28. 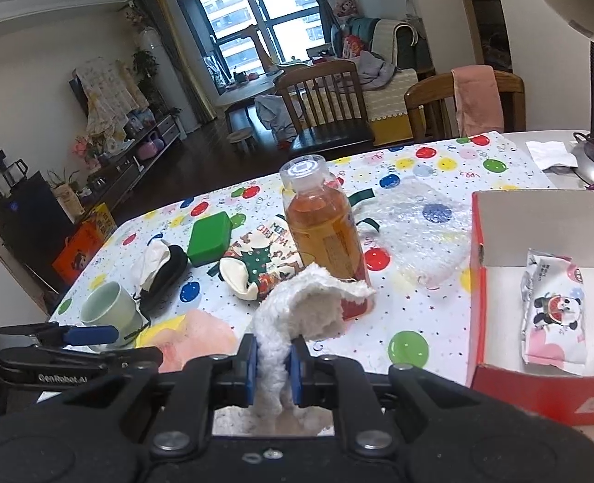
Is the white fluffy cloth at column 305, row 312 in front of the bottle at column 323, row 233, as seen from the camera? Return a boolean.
True
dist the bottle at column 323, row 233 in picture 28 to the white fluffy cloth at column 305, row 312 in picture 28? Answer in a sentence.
I get 0.5 ft.
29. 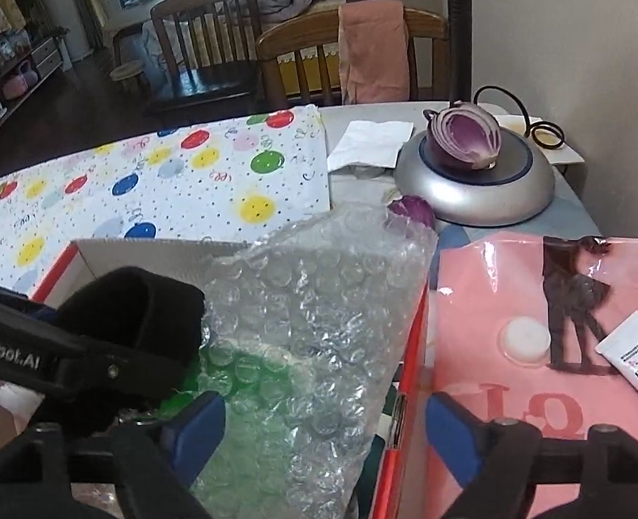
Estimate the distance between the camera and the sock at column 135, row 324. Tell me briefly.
Estimated at 0.7 ft.
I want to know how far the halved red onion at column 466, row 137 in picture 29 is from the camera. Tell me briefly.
Around 1.3 ft.
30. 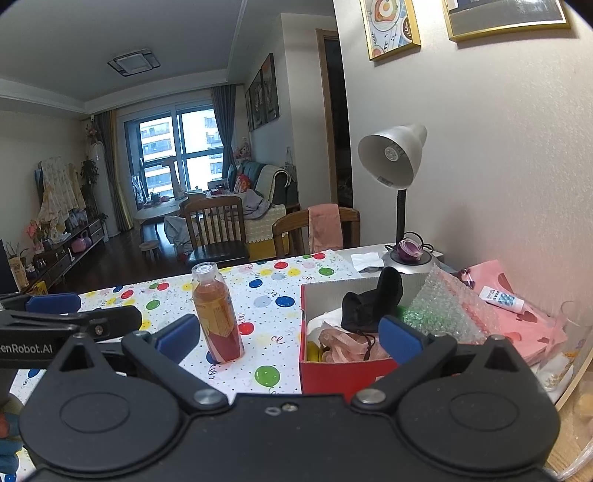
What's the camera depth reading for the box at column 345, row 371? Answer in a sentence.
I'd say 1.0 ft.
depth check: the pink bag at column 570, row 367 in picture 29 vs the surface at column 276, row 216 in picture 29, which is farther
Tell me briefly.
Looks like the surface at column 276, row 216 in picture 29.
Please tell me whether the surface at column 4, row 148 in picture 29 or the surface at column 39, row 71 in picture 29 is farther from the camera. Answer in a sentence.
The surface at column 39, row 71 in picture 29 is deeper.
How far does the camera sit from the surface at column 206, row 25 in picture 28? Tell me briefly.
Roughly 13.4 ft from the viewpoint.
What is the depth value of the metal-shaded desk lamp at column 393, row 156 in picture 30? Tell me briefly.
Maybe 1.7 ft.
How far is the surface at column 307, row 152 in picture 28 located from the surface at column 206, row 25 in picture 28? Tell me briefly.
roughly 12.8 ft
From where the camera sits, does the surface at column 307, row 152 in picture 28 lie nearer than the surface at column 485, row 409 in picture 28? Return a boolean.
False
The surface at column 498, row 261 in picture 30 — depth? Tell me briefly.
Roughly 1.8 ft.
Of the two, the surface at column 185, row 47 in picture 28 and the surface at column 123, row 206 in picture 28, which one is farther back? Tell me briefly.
Looks like the surface at column 185, row 47 in picture 28.
